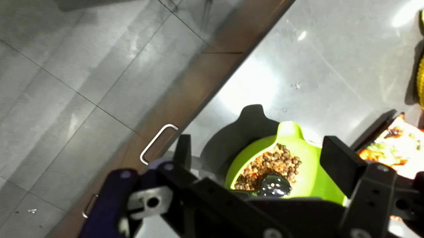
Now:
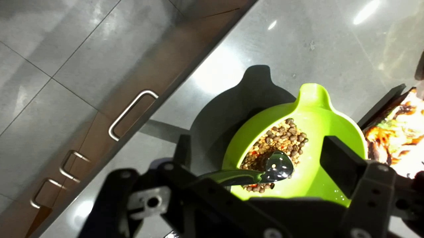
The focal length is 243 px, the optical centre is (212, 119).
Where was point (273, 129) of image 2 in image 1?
[268, 154]
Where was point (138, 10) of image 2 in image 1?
[167, 43]
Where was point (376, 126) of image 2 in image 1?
[366, 149]
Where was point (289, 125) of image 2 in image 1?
[283, 151]
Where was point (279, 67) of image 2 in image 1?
[271, 104]
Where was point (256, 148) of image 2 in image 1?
[255, 170]
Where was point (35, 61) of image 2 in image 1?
[84, 93]
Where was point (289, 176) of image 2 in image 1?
[286, 193]
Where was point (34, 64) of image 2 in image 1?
[83, 96]
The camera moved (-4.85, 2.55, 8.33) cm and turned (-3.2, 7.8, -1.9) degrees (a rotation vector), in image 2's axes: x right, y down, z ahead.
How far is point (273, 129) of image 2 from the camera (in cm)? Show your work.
Match in image 1: (268, 154)
Lens distortion: small
Without the rotation = (268, 154) rotated by (3.2, -7.8, 1.9) degrees = (233, 141)
Parallax in x = 233 − 273 = -40 px
Pixels from centre = 233 − 212 = 21 px
Depth = (focal length × move right − pixels from centre × move ahead) / parallax = (243 × (-4.85) − 21 × 8.33) / (-40) = (-1178.55 − 174.93) / (-40) = -1353.48 / (-40) = 33.8 cm
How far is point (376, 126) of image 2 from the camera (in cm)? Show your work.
Match in image 1: (366, 149)
Lens distortion: small
Without the rotation = (366, 149) rotated by (3.2, -7.8, 1.9) degrees = (322, 138)
Parallax in x = 322 − 376 = -54 px
Pixels from centre = 322 − 212 = 110 px
Depth = (focal length × move right − pixels from centre × move ahead) / parallax = (243 × (-4.85) − 110 × 8.33) / (-54) = (-1178.55 − 916.3) / (-54) = -2094.85 / (-54) = 38.8 cm
